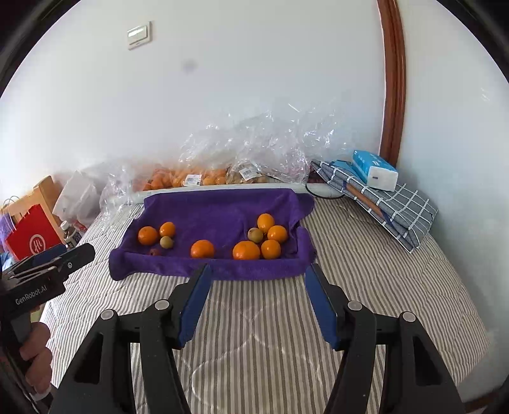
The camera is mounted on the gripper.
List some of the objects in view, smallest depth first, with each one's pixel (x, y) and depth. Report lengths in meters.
orange fruit: [243, 250]; 0.292 m
orange fruit: [270, 249]; 0.299 m
orange fruit: [201, 248]; 0.304 m
orange fruit: [278, 233]; 0.329 m
brown round fruit: [254, 234]; 0.334 m
brown round fruit: [166, 242]; 0.334 m
orange fruit: [148, 235]; 0.340 m
grey checkered cloth: [408, 215]; 0.346 m
orange fruit: [168, 229]; 0.355 m
orange fruit: [265, 221]; 0.356 m
blue tissue pack: [374, 171]; 0.403 m
purple towel: [224, 218]; 0.406 m
orange fruit: [208, 181]; 0.499 m
orange fruit: [156, 183]; 0.517 m

